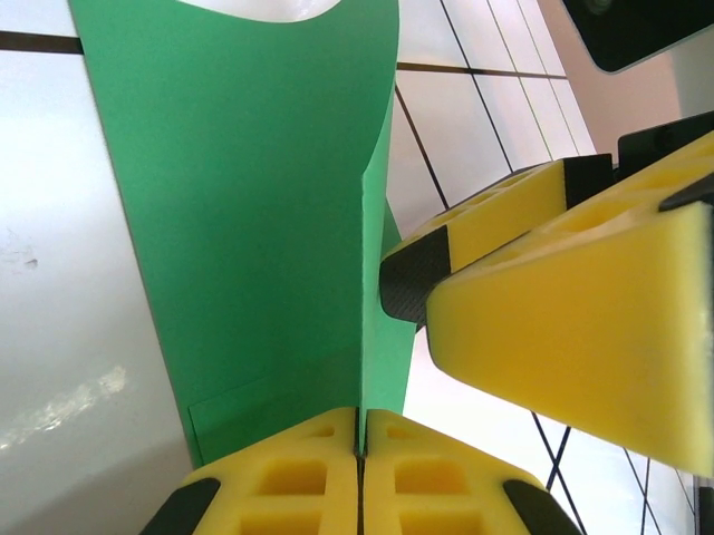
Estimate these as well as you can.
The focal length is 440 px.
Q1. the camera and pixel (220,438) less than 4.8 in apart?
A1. Yes.

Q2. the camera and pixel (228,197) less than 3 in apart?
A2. No.

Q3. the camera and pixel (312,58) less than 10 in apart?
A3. Yes.

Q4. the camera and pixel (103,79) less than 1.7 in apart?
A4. No.

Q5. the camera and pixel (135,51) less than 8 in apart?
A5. Yes.

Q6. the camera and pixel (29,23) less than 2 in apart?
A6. No.

